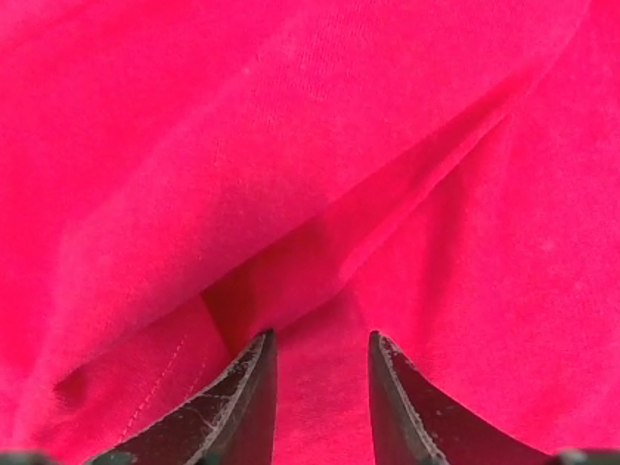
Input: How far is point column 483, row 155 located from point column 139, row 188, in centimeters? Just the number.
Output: 9.2
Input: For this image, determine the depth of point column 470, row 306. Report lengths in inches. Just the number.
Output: 6.4
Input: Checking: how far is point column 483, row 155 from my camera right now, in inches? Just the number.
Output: 6.3
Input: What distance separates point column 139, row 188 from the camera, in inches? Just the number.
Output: 5.2
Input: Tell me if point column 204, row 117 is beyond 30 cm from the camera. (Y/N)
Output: N
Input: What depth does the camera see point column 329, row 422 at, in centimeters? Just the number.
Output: 16.0
